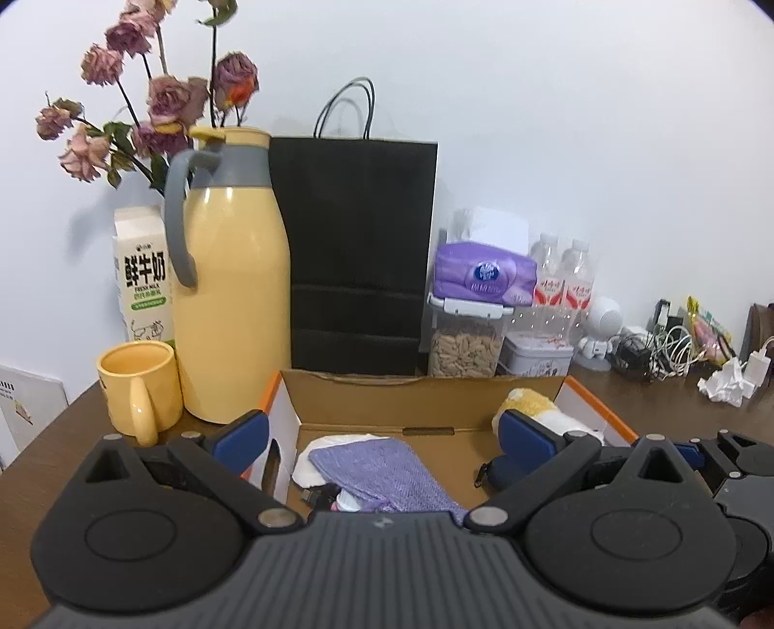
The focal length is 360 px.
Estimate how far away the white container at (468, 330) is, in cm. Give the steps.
Physical span ≈ 9.7 cm
Edge pixels: (432, 334), (501, 346)
Apparent span = √((501 − 432)² + (346 − 334)²) = 70 px
Depth = focal length × physical span / apparent span = 360 × 9.7 / 70 = 49.9 cm
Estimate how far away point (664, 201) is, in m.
0.562
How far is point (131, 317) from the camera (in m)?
0.389
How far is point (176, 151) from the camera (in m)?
0.345
